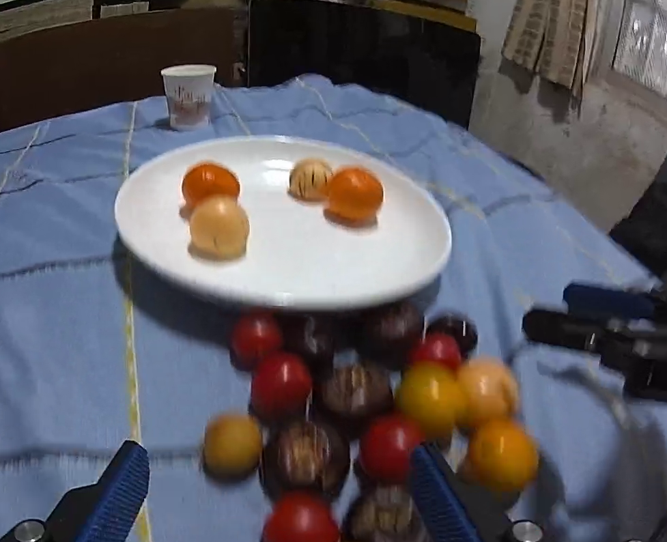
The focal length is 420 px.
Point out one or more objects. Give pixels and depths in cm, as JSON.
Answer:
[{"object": "paper cup", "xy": [188, 96], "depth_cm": 48.8}, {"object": "striped pale fruit", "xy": [309, 178], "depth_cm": 35.8}, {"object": "tan fruit", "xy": [219, 227], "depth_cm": 26.9}, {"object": "white plate", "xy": [297, 274], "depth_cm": 28.6}]

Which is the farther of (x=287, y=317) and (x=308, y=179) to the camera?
(x=308, y=179)

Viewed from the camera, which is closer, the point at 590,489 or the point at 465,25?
the point at 590,489

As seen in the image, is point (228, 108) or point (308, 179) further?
point (228, 108)

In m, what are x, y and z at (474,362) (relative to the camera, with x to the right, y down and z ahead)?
(0.079, 0.048, 0.221)

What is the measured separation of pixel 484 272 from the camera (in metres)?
0.33

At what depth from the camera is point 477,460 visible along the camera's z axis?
0.17 meters

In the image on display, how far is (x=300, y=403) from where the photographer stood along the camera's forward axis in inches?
7.57

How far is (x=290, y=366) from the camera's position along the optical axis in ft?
0.64

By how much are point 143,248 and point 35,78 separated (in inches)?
48.43

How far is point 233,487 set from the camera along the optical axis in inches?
6.53

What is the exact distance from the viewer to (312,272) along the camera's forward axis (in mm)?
290

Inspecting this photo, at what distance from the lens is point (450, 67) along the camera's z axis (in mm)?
1590

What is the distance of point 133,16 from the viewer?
1.04 m

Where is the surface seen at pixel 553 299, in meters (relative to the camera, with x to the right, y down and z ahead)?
(0.190, 0.017, 0.327)

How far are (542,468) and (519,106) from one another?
174.7 cm

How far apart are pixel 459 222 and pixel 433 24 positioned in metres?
1.45

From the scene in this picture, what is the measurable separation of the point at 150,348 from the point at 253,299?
0.07m
